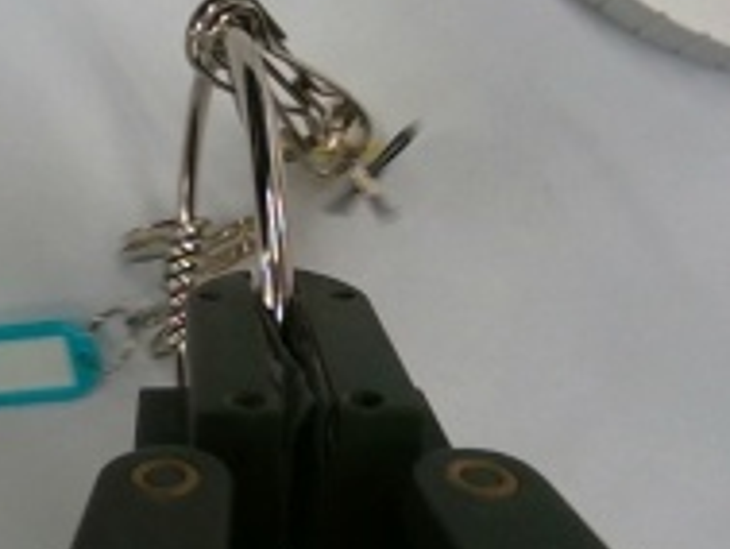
Distance to the spot at column 708, row 86 exceeds distance to the spot at column 314, row 427 by how much? Answer in meters. Number only.

0.130

Pick the nearer of the spot at column 28, row 36 and the spot at column 283, row 411.

spot at column 283, row 411

Give me the depth of the spot at column 673, row 431. Answer in meters. Number only.

0.220

Estimate depth: the spot at column 616, row 280. Answer in meters. Number only.

0.217

How far is the spot at column 693, row 36 located from the spot at column 708, row 86? Answer in meters. Number only.

0.016

What's the distance to the spot at column 693, row 36 from the camera position? Answer in meters. Number only.

0.203

I'd like to know the distance between the spot at column 673, row 431 and the spot at column 616, row 280. Answer in meters. Number only.

0.040

